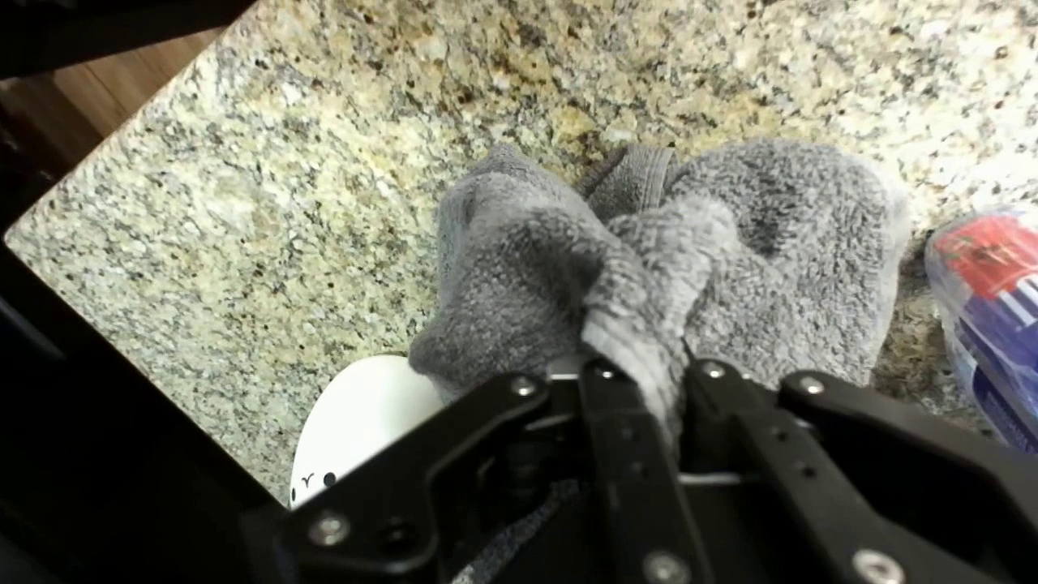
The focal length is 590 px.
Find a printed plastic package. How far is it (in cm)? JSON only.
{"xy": [986, 324], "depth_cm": 31.0}
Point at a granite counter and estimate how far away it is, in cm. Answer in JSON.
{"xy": [324, 203], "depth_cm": 43.1}
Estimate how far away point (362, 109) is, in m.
0.390
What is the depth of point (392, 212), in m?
0.426
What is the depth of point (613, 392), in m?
0.120
